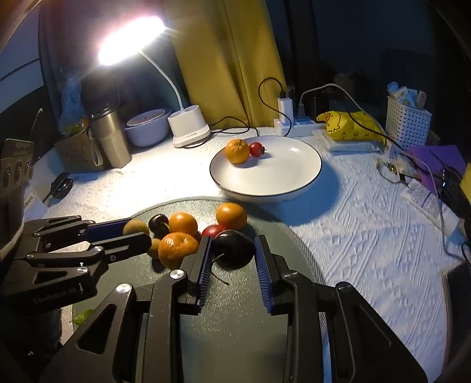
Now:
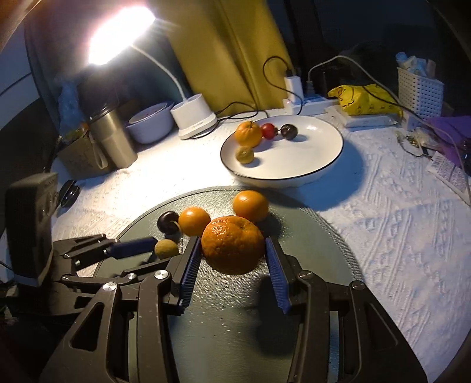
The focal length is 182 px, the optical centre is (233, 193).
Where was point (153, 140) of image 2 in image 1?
[148, 144]
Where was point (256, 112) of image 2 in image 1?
[248, 128]
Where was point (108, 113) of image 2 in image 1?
[109, 114]
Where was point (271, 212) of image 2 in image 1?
[249, 223]
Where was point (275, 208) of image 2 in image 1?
[253, 220]
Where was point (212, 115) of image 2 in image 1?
[206, 127]
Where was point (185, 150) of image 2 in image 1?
[177, 158]
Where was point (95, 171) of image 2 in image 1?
[90, 167]
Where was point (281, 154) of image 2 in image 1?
[265, 172]
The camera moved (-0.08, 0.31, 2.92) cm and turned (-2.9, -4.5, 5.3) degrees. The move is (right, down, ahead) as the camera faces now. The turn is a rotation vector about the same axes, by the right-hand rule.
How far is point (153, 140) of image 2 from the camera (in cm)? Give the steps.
Same point in image 1: (148, 144)
Lens distortion: too large to triangulate
Depth ≈ 44.8 cm
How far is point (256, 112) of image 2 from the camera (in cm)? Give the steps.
Same point in image 1: (248, 128)
Lens distortion: too large to triangulate
Depth ≈ 42.5 cm
